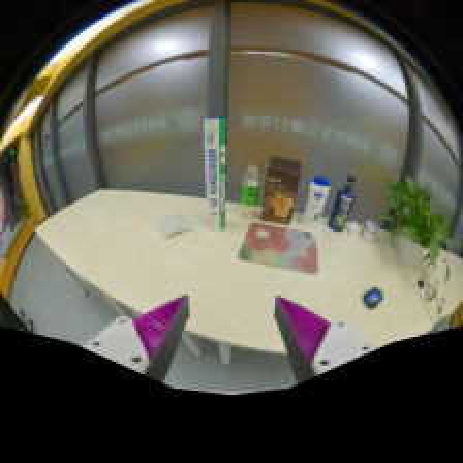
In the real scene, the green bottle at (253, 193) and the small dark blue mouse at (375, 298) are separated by 54.9 cm, point to point.
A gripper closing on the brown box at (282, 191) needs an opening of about 11.9 cm.
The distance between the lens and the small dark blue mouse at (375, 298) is 36.2 cm.
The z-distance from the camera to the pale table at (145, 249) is 57.0 cm.
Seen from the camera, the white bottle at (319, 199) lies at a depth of 60.6 cm.
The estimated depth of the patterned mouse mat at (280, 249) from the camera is 58.0 cm.
